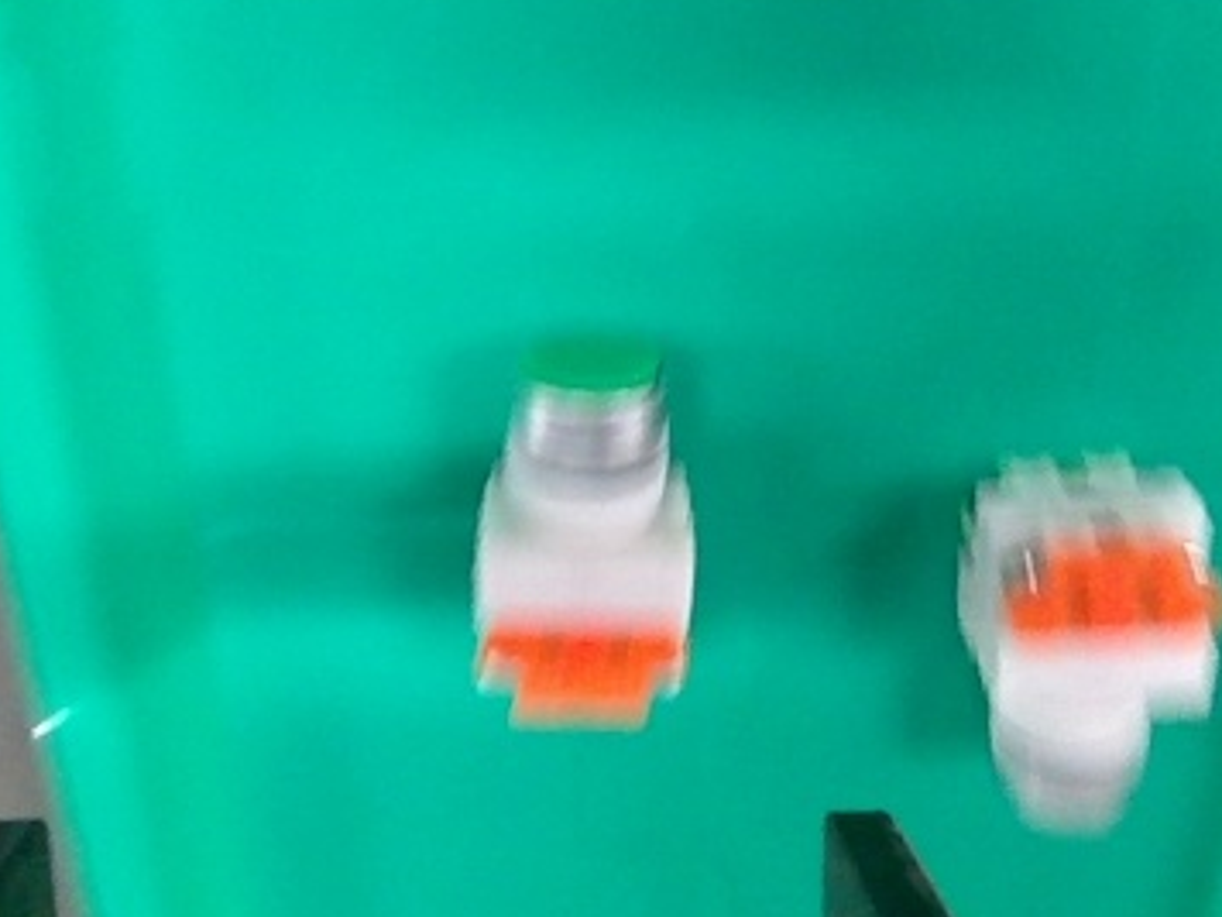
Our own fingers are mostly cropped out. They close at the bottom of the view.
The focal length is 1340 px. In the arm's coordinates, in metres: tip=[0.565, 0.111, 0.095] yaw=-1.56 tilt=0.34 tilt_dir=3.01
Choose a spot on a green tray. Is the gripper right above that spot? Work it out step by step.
Green tray: pixel (1010, 80)
Going straight down, the gripper lands at: (488, 597)
Error right in the picture ≈ 0.086 m
Error up in the picture ≈ 0.082 m
Picture right, in the arm's axes = (cos(yaw), sin(yaw)) = (cos(-1.56), sin(-1.56)) = (0.011, -1.000)
Picture up, in the arm's axes = (-sin(yaw), cos(yaw)) = (1.000, 0.011)
Move = error right * picture right + error up * picture up = 0.086 * (0.011, -1.000) + 0.082 * (1.000, 0.011) = (0.083, -0.085) m
New position = tip + move = (0.565, 0.111) + (0.083, -0.085) = (0.648, 0.026) m
Distance to move = sqrt(0.083^2 + (-0.085)^2) = 0.119 m
Lined up (within 0.02 m)? 0.119 >= 0.02, so no
